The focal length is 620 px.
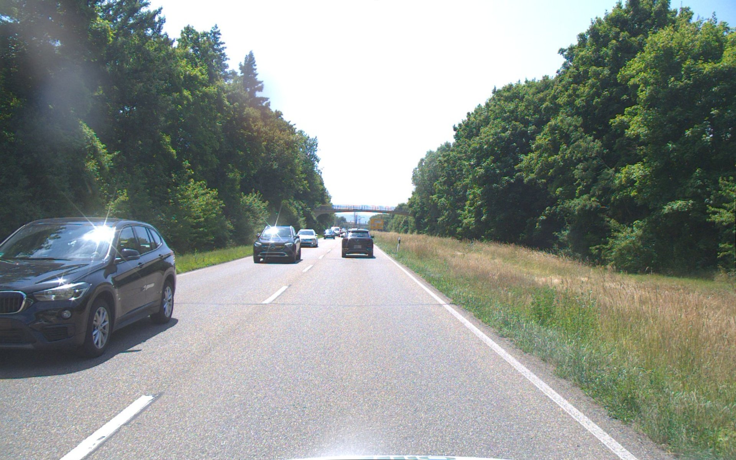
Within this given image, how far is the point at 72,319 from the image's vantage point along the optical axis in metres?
7.48

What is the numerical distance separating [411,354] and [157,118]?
3650cm

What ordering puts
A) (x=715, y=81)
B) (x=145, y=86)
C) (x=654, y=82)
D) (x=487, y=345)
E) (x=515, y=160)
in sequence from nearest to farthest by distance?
(x=487, y=345)
(x=715, y=81)
(x=654, y=82)
(x=145, y=86)
(x=515, y=160)

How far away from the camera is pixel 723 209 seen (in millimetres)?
27490

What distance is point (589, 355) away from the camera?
7.33 metres

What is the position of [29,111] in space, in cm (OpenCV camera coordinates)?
(-1176, -374, 2112)

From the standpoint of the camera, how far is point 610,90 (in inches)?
1506

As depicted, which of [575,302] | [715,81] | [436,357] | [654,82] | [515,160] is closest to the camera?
[436,357]

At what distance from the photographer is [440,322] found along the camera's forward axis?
10.4 meters

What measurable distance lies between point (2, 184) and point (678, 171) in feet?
101

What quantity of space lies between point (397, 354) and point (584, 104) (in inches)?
1407

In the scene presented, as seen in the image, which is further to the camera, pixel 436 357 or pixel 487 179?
pixel 487 179

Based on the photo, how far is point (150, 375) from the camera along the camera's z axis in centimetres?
645

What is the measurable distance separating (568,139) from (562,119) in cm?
772

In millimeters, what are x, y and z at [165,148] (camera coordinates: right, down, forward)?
(-13100, -4625, 38832)

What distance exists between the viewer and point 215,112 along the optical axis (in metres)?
50.9

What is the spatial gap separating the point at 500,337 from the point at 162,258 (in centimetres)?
513

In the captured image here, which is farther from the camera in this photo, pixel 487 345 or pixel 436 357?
pixel 487 345

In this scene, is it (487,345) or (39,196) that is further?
(39,196)

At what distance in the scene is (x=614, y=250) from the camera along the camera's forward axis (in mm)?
33047

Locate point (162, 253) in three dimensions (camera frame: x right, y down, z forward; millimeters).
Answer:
(-3186, 387, 9336)

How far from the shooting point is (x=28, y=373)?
6.59m

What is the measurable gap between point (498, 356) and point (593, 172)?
31.9 m
